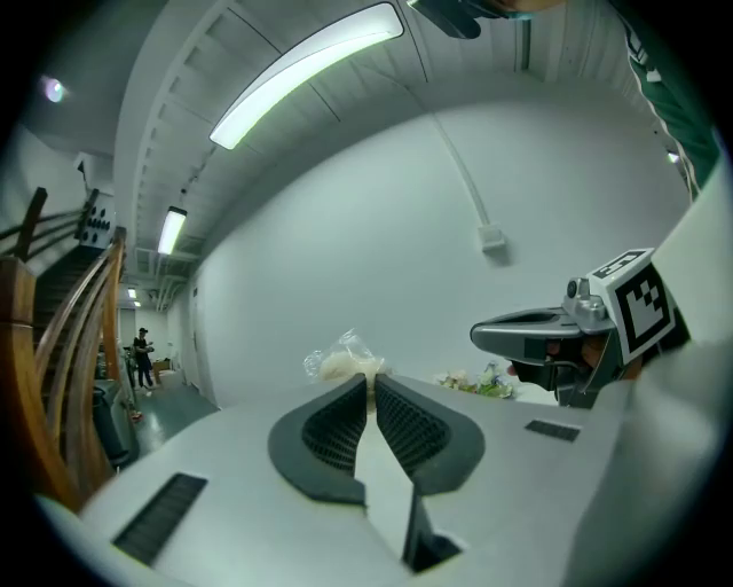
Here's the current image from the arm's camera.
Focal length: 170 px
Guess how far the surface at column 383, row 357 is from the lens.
72.4 cm
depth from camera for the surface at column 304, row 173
106.7 cm
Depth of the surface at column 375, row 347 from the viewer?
74.4 cm
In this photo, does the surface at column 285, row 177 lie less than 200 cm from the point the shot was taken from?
yep
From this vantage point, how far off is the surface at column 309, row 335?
92.1 cm
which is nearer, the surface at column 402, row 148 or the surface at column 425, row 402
the surface at column 425, row 402
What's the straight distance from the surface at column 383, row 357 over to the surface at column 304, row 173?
130.7 cm
